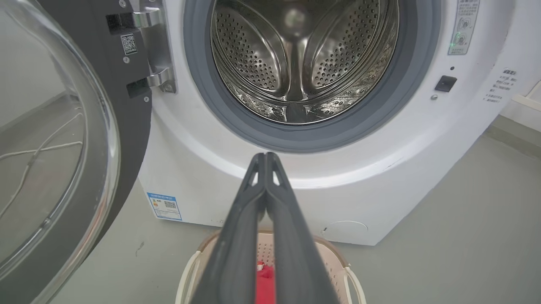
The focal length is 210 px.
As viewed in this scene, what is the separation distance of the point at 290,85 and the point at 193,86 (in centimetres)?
45.3

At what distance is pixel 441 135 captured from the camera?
0.325 metres

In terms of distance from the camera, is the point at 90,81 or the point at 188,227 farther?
the point at 188,227

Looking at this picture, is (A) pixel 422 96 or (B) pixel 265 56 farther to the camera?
(B) pixel 265 56

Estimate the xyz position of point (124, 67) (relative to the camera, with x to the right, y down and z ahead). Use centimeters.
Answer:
(-16.9, -9.3, 23.9)

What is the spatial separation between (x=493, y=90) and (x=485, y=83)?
0.020 metres

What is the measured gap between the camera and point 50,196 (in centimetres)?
21.6

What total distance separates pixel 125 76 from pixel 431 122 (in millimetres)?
445

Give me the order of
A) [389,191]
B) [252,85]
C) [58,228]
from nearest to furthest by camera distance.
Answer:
[58,228] → [389,191] → [252,85]

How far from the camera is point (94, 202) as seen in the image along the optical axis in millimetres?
194

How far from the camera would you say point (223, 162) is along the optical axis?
0.417 metres

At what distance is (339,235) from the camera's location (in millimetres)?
542

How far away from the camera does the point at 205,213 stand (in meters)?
0.517

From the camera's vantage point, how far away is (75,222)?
0.660 ft

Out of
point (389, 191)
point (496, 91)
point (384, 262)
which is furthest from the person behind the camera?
point (384, 262)

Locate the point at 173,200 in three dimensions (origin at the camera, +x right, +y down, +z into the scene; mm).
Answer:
(-226, 126, 491)

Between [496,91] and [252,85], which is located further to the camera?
[252,85]

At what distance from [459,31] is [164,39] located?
15.24 inches

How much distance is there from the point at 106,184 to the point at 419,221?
84.8 cm

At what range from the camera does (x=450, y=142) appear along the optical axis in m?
0.332

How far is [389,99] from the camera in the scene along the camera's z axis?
1.042ft

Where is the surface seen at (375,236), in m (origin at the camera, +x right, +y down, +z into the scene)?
(0.278, 0.234, 0.536)

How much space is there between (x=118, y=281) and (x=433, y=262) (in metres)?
0.824
